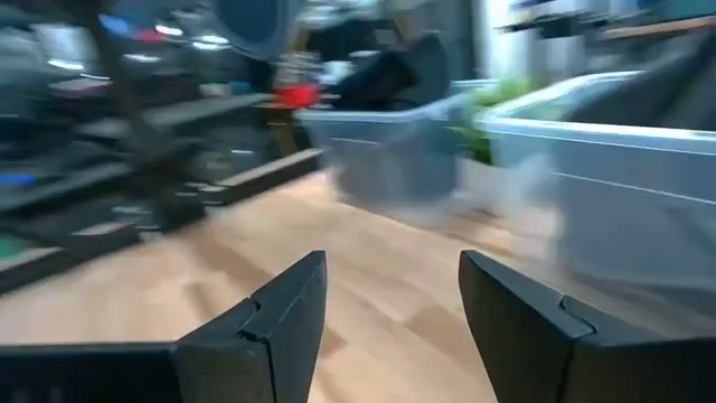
Between the surface at [538, 27] and the surface at [407, 309], the one that comes first in depth is the surface at [407, 309].
The range from the camera to the surface at [15, 289] is 52 cm.
The surface at [524, 335] sits 7 cm from the camera.
Seen from the camera, the surface at [644, 82] lies at a depth of 27 cm.
The camera is separated from the surface at [433, 255] by 40 cm.
